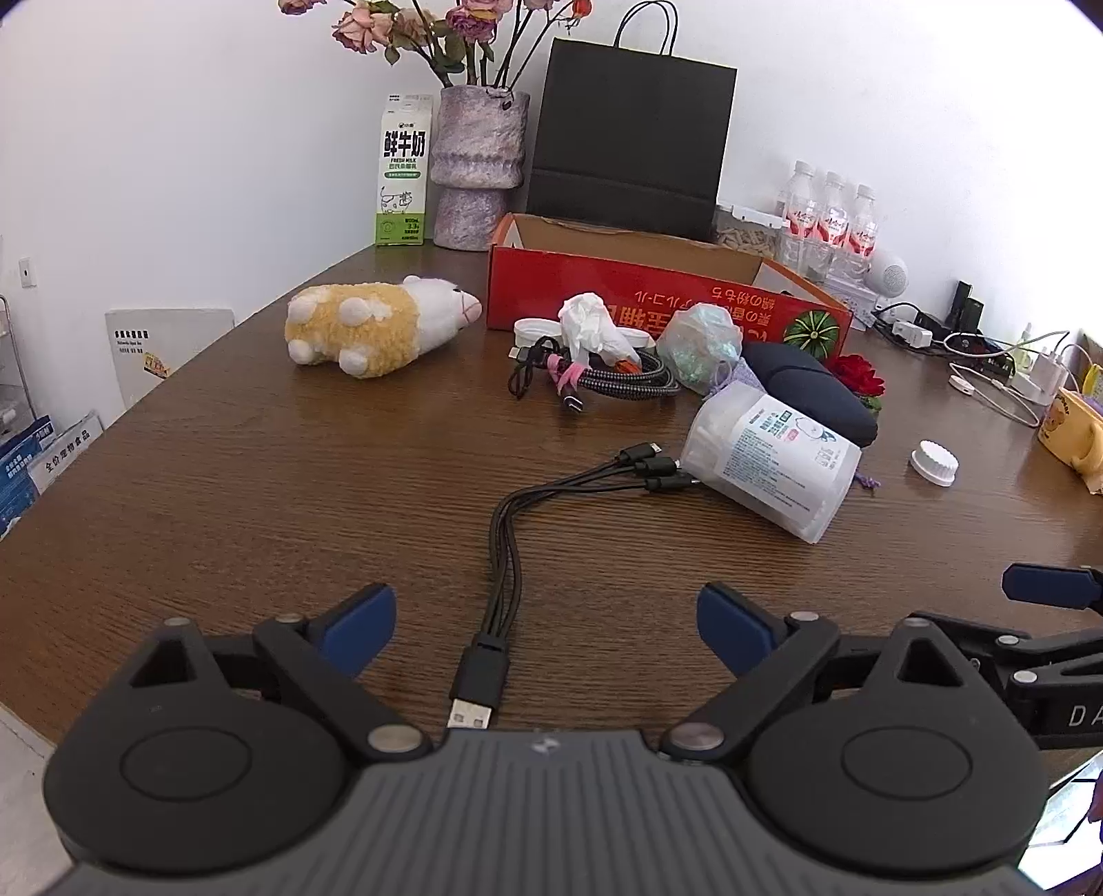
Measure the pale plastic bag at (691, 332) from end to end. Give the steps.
True span ~ 4.8 cm
Opposite edges: (674, 313), (719, 365)
Apparent span = sqrt((719 - 674)**2 + (365 - 313)**2) = 69 px
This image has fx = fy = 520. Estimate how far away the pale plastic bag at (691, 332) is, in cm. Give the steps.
Depth = focal length * true span / apparent span = 520 * 4.8 / 69 = 36.2 cm
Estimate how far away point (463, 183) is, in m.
0.615
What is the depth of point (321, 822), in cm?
4.1
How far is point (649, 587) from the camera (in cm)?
20.3
